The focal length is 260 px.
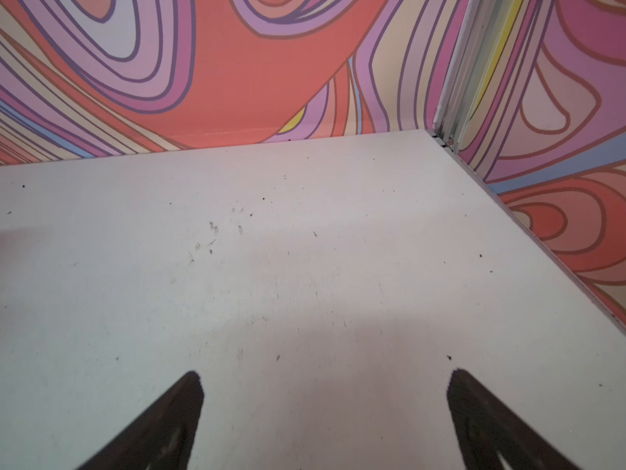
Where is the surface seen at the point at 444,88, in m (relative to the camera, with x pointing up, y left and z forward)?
(0.213, -0.205, 0.399)

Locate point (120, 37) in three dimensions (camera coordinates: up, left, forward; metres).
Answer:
(0.219, 0.227, 0.320)

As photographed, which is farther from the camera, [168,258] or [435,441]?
[168,258]

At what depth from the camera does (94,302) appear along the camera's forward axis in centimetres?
21.6

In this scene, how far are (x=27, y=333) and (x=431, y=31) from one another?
51.5cm

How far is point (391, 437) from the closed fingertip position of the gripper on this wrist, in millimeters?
91

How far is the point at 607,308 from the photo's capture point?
0.799 ft

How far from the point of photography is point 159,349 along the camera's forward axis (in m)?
0.19

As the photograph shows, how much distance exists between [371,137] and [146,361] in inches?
13.99

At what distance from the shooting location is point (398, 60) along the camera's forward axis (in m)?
0.37

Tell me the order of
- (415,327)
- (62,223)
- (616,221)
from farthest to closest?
(62,223) → (616,221) → (415,327)

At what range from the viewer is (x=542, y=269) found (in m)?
0.22

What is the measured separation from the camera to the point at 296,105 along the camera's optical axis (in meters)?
0.39

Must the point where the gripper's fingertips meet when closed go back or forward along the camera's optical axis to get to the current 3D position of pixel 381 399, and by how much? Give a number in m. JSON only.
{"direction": "forward", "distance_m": 0.068}

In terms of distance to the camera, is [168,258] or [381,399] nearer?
[381,399]

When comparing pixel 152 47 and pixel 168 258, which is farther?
pixel 152 47

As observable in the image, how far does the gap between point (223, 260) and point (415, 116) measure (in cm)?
37.2

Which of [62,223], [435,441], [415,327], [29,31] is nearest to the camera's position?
[435,441]

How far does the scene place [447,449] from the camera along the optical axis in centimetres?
14.4

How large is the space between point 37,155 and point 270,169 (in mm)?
341

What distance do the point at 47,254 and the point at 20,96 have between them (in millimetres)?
237

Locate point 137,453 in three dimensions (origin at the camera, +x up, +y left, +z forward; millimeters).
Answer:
(-49, 41, 64)

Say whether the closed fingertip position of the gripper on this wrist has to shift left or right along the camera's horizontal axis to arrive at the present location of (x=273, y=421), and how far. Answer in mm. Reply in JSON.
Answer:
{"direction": "left", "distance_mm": 25}

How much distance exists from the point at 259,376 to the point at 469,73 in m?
0.45

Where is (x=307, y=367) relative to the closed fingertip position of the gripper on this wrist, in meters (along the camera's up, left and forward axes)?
(-0.033, 0.006, 0.083)

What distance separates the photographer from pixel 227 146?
414mm

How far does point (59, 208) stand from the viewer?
0.30m
